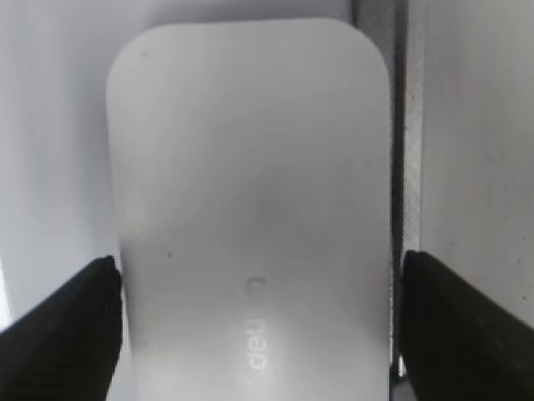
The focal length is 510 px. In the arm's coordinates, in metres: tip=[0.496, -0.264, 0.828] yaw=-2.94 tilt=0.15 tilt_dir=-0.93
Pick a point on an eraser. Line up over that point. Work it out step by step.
Eraser: pixel (251, 222)
Spot straight below the gripper: (258, 285)
Error right in the image ≈ -0.002 m
Error up in the image ≈ 0.016 m
Image right, in the arm's axes = (cos(yaw), sin(yaw)) = (cos(-2.94), sin(-2.94)) = (-0.980, -0.200)
Image up, in the arm's axes = (-sin(yaw), cos(yaw)) = (0.200, -0.980)
Move = error right × image right + error up × image up = -0.002 × (-0.980, -0.200) + 0.016 × (0.200, -0.980) = (0.005, -0.015) m
Target = tip + move = (0.496, -0.264) + (0.005, -0.015) = (0.501, -0.279) m
Distance to move = √(0.005² + (-0.015)²) = 0.016 m
Lined up before moving (within 0.02 m)? 0.016 < 0.02, so yes
